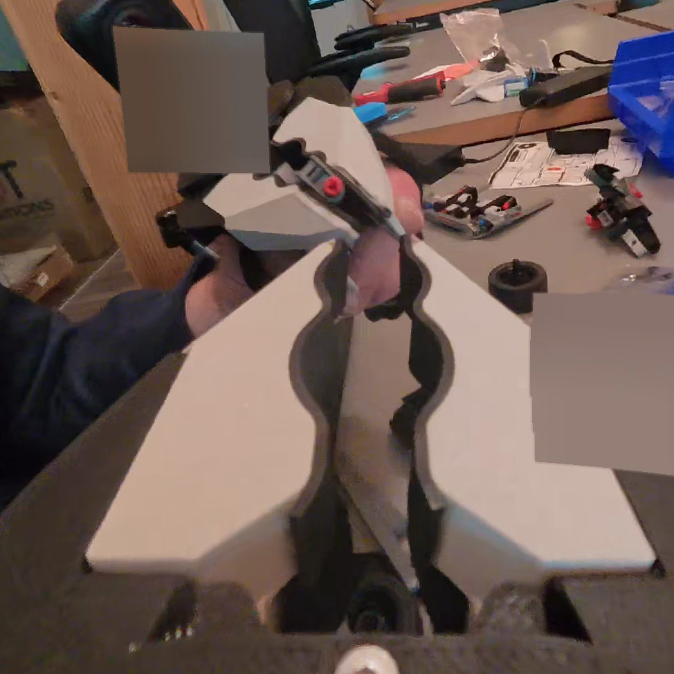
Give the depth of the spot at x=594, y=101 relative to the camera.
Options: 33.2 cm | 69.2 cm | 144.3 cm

69.2 cm

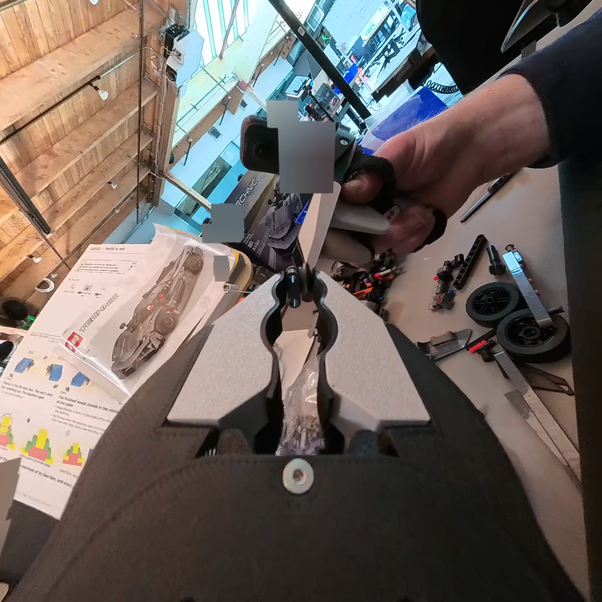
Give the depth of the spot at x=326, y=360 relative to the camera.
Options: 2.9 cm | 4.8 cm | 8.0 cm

8.0 cm

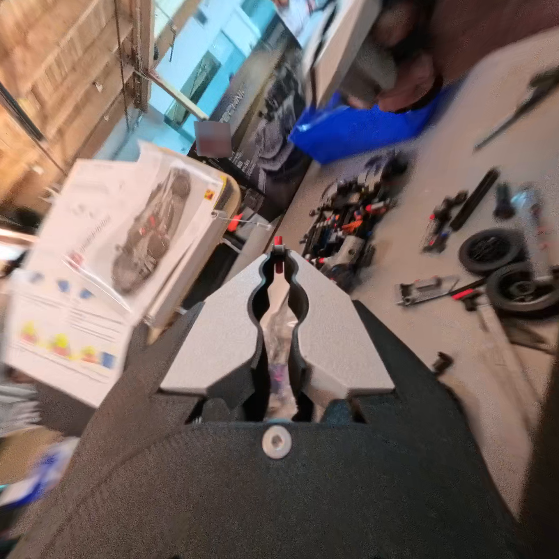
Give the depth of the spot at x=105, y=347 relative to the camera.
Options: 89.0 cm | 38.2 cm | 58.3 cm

38.2 cm

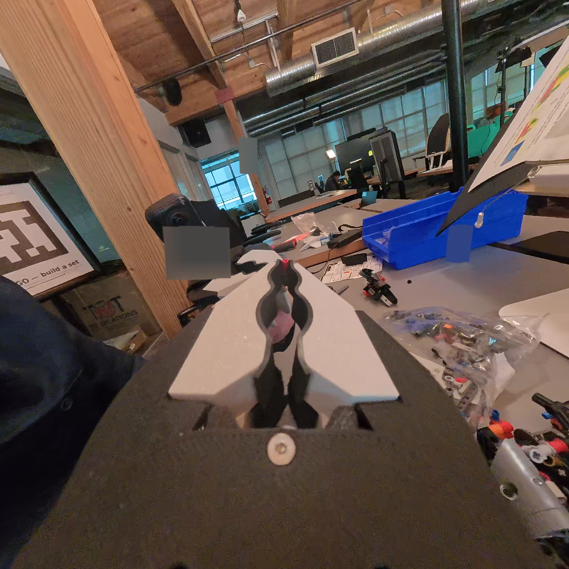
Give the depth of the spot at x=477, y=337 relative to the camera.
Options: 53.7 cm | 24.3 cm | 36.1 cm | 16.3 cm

24.3 cm

